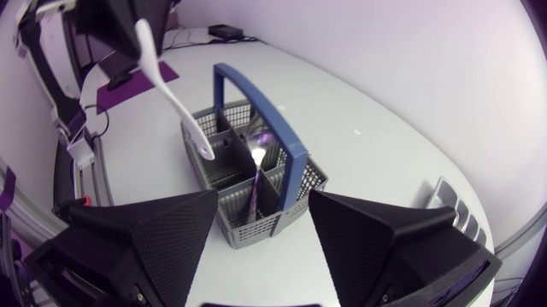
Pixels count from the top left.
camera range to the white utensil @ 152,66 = 10.1 centimetres
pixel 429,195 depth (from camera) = 37.6 centimetres
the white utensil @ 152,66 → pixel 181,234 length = 10.0 centimetres
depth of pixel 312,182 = 27.8 centimetres
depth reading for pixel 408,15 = 41.1 centimetres
